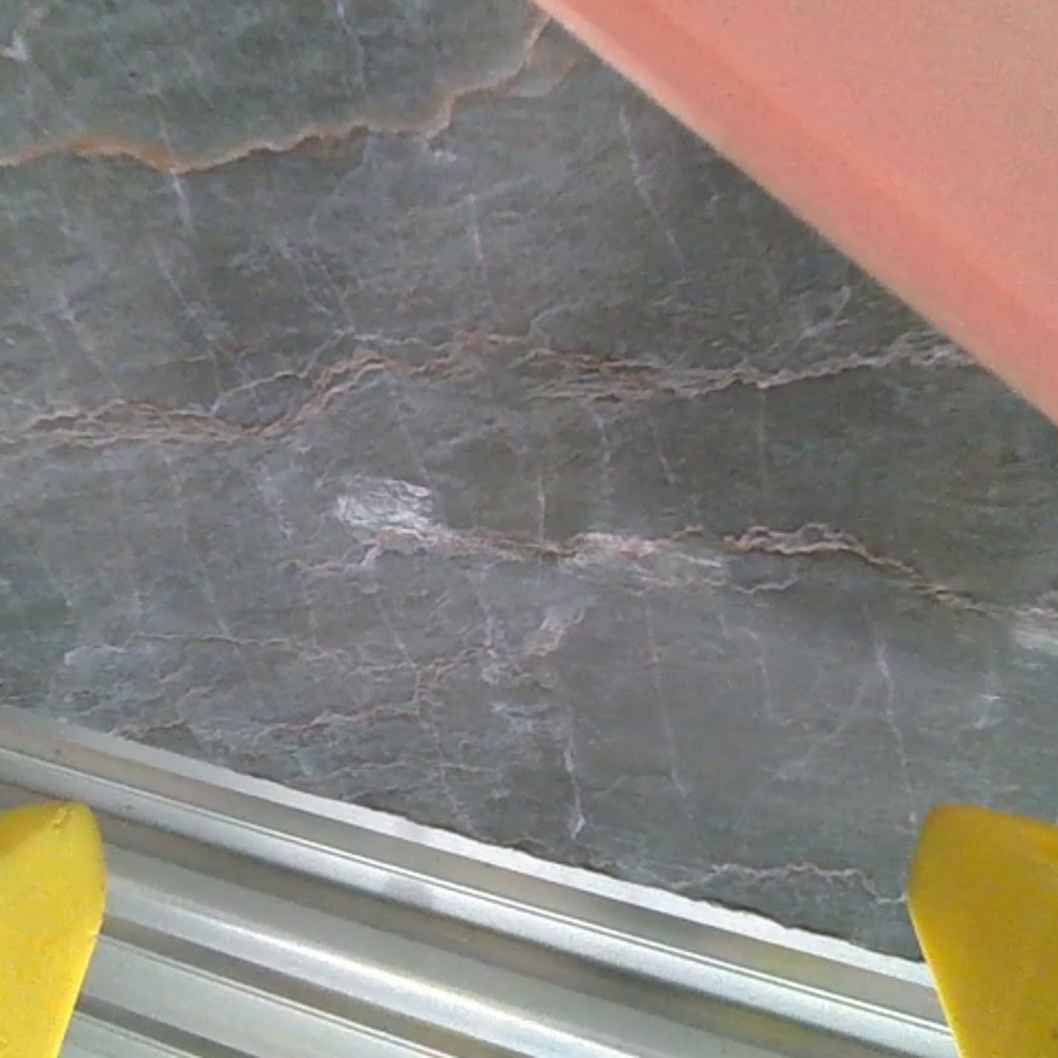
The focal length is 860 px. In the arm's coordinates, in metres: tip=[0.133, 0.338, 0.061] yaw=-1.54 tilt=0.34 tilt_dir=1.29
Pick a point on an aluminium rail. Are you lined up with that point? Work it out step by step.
Aluminium rail: at (452, 924)
Spot straight below the gripper: (602, 648)
Error right in the picture: about -0.027 m
Error up in the picture: about -0.066 m
Picture right, in the arm's axes = (cos(yaw), sin(yaw)) = (cos(-1.54), sin(-1.54)) = (0.031, -1.000)
Picture up, in the arm's axes = (-sin(yaw), cos(yaw)) = (1.000, 0.031)
Move = error right * picture right + error up * picture up = -0.027 * (0.031, -1.000) + (-0.066) * (1.000, 0.031) = (-0.067, 0.025) m
New position = tip + move = (0.133, 0.338) + (-0.067, 0.025) = (0.066, 0.363) m
Distance to move = sqrt((-0.067)^2 + 0.025^2) = 0.072 m
Lined up (within 0.02 m)? 0.072 >= 0.02, so no
